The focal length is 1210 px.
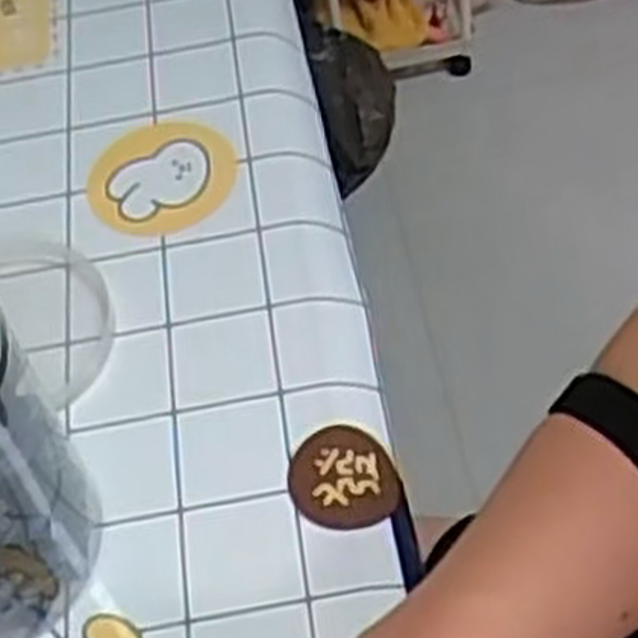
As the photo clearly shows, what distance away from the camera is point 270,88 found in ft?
2.273

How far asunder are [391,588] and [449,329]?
4.528 feet

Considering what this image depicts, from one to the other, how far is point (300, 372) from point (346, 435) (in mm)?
41

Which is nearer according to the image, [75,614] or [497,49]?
[75,614]

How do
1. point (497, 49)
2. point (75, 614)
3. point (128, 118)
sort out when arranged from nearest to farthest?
point (75, 614), point (128, 118), point (497, 49)

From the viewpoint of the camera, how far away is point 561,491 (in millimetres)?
446

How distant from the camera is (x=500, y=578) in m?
0.428

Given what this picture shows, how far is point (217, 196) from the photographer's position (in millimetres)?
639

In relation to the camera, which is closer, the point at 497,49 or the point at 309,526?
the point at 309,526

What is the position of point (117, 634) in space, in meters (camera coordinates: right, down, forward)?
(-0.081, 0.126, 0.499)

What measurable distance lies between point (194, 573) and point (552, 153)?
1.478 m

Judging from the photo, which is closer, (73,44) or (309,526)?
(309,526)

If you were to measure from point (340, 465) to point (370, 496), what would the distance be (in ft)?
0.061

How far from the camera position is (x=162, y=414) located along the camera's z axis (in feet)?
1.830

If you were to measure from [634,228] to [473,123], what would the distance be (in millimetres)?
346

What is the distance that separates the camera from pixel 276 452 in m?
0.539

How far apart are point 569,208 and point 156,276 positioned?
139.7cm

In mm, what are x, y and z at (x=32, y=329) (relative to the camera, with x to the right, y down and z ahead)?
(-140, 5, 592)

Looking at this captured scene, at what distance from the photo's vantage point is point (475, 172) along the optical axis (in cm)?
184.1

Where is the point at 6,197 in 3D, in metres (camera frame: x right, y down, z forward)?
(-0.170, -0.066, 0.656)

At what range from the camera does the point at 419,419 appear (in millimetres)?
1849

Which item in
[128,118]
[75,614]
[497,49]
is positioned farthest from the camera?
[497,49]

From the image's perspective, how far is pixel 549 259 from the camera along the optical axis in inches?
75.17
